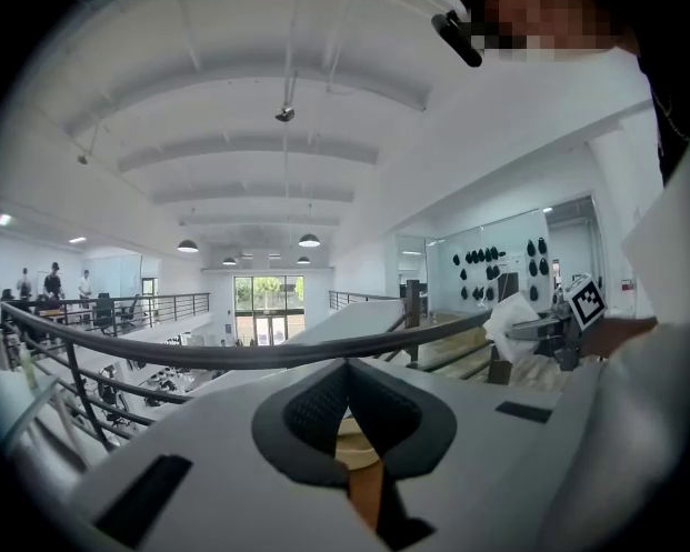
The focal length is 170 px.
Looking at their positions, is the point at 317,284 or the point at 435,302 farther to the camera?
the point at 317,284

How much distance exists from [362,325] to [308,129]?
3.164 metres

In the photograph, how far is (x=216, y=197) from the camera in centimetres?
328.9

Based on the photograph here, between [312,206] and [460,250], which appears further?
[312,206]

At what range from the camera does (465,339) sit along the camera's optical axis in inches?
109.87

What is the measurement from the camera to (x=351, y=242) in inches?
181.50

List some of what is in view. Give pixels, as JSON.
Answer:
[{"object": "tissue", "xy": [508, 324]}]

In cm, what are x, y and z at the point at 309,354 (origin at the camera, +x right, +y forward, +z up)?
(-12.8, 56.3, -28.4)

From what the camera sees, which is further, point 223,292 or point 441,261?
point 223,292

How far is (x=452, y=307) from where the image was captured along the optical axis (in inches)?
136.94

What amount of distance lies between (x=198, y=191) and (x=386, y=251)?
186.07 inches

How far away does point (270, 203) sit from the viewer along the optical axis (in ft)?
13.816

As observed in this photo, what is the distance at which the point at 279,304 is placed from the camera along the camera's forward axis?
20.807ft

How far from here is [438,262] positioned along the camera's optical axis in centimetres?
386.2

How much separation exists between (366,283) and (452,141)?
10.796 ft

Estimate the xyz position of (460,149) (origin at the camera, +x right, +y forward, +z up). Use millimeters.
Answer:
(1221, 1320, 1343)

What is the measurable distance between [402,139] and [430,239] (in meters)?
2.366

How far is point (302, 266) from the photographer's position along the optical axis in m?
6.452
